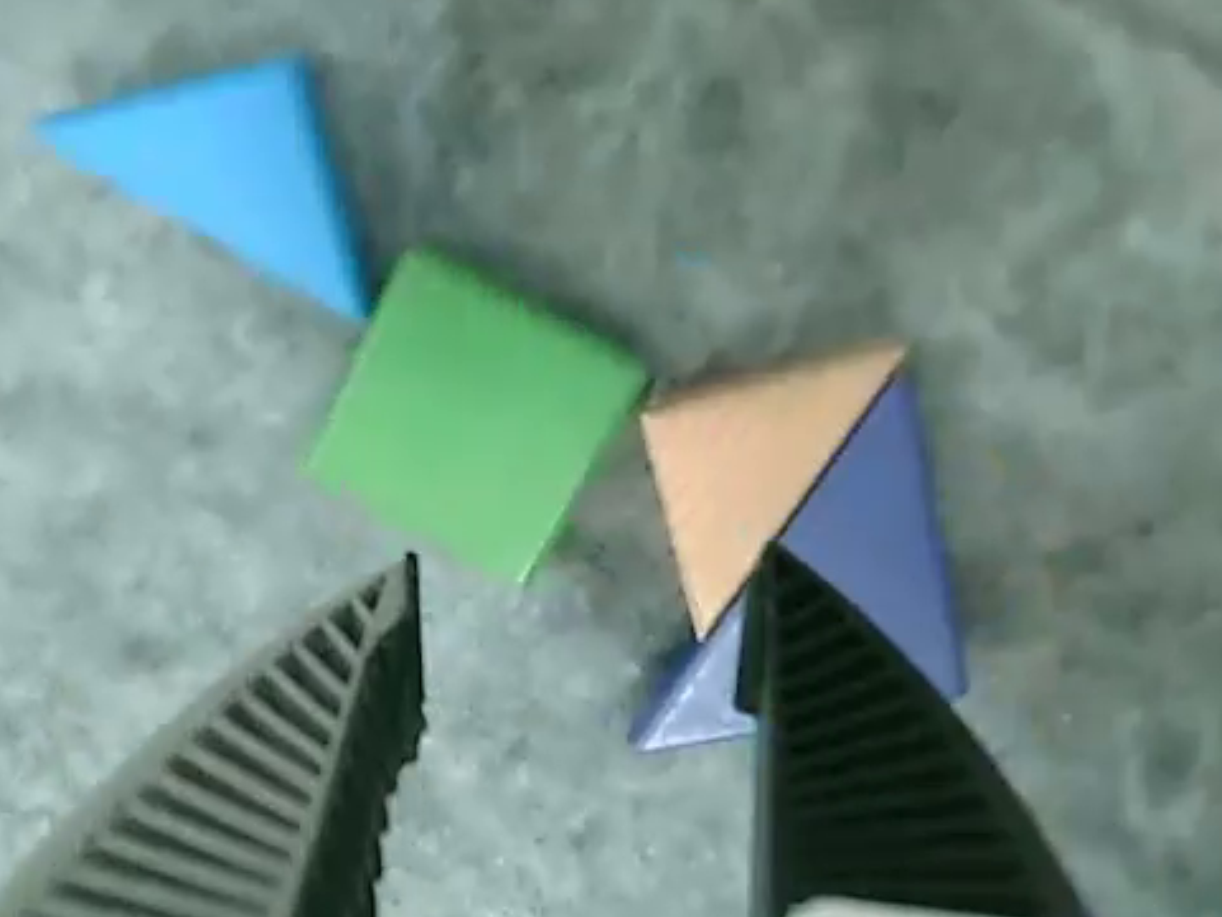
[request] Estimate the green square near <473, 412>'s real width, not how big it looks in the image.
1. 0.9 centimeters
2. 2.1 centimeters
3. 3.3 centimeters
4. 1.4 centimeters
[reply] 3
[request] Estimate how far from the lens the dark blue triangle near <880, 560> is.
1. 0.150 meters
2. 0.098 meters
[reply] 1
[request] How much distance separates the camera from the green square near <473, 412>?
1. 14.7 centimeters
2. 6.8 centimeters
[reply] 1
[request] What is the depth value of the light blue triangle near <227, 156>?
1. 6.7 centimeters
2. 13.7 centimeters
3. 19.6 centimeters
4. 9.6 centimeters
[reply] 2
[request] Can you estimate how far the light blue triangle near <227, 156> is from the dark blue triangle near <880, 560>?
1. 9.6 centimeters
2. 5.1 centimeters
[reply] 1
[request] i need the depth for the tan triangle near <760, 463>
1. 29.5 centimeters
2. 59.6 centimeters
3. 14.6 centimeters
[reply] 3
